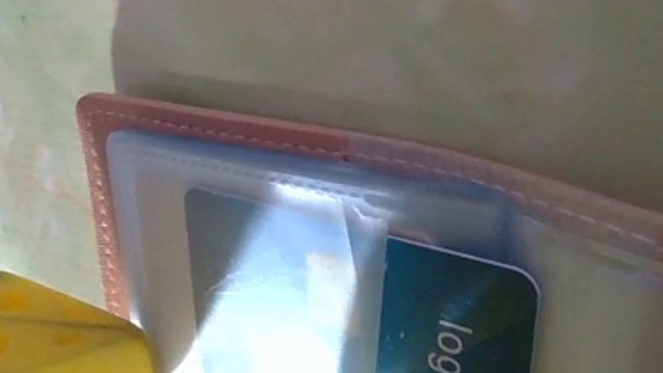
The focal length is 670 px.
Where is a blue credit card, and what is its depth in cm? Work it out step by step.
Pixel: (457, 312)
Endpoints: (380, 334), (533, 352)
Size in the image = sqrt((533 - 380)**2 + (352 - 334)**2) = 154 px
Physical size ~ 2.1 cm
Distance = focal length * physical size / size in the image = 670 * 2.1 / 154 = 9.1 cm
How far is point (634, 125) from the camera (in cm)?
7.1
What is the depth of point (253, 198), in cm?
9.9
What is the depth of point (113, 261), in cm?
13.1
